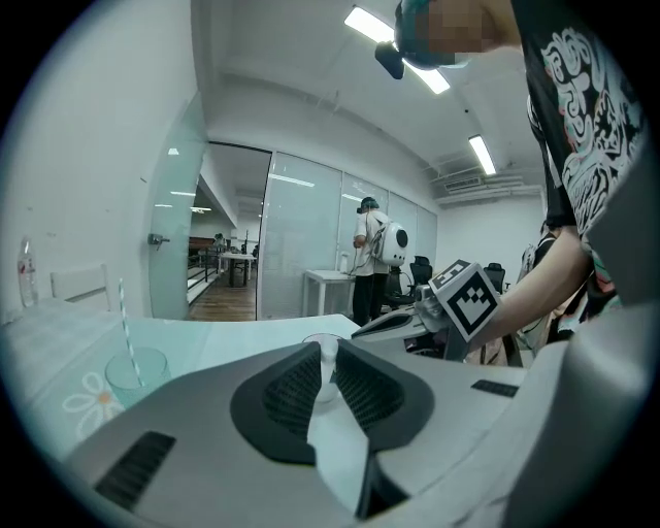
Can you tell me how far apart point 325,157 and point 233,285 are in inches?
127.63

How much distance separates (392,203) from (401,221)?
431mm

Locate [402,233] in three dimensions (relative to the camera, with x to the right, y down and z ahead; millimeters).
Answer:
(764, -299, 1505)

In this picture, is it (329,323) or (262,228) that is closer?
(329,323)

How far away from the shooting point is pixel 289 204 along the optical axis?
187.7 centimetres

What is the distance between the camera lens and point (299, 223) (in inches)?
77.23

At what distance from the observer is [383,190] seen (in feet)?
8.708

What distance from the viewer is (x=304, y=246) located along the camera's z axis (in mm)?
2024

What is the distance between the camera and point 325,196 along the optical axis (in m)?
2.107

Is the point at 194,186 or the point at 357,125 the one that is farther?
the point at 357,125

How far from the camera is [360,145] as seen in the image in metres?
2.338

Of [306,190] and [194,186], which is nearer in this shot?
[194,186]

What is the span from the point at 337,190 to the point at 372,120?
1.449 m

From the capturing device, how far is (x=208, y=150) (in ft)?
4.932

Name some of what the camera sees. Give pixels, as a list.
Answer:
- striped straw (124, 316)

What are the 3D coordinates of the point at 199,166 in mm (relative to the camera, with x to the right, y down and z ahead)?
(-1467, -1093, 1295)

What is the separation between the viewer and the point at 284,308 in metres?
1.947

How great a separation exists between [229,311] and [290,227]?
4.997 feet
